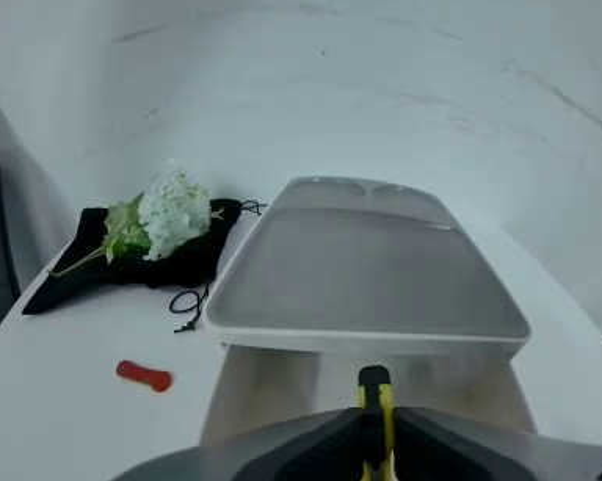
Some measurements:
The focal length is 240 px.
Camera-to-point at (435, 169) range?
38.0 cm
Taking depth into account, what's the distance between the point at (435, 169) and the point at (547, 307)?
30.1 cm
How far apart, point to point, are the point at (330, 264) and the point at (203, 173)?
34.3 cm
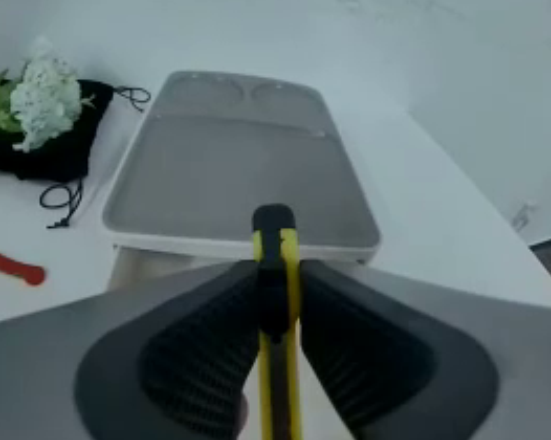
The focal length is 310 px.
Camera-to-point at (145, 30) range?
37.3 cm
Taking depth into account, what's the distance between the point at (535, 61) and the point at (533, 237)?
111.8 cm
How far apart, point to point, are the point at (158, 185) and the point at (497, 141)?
84.5 cm
